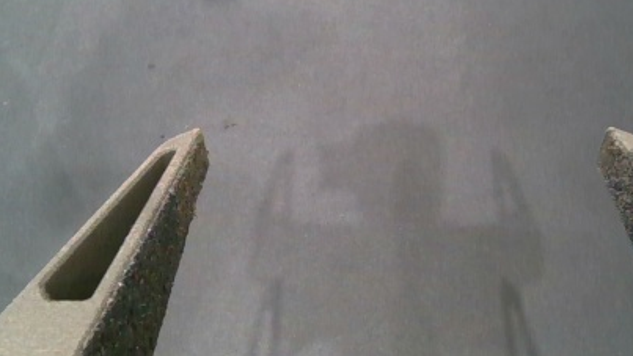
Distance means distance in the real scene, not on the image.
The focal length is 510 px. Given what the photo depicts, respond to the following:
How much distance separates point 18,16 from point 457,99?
248 mm

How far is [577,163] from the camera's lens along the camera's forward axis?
23.8cm

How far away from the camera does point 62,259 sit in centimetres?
8.6

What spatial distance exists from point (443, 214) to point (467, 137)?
0.042 metres

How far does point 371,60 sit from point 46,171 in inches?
6.75

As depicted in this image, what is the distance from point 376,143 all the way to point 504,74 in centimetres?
7.9

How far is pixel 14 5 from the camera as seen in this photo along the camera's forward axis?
30.0 cm

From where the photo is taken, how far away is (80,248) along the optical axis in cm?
8.9

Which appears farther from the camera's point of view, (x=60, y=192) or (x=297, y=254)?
(x=60, y=192)

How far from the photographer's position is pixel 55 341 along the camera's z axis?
0.240ft

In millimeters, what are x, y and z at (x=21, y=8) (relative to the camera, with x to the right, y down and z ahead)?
(-166, -96, 299)

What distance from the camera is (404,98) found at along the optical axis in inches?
10.17

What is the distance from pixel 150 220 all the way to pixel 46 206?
18.4cm

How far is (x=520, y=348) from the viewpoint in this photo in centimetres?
21.0

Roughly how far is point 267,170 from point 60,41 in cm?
14.2

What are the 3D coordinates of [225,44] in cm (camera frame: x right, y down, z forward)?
(-4.9, -7.2, 27.9)

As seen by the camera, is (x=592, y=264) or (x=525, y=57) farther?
(x=525, y=57)

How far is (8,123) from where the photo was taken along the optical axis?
27.1 centimetres

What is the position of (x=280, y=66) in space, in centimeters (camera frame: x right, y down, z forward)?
(-1.8, -5.9, 27.1)

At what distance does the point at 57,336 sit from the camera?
0.074 meters
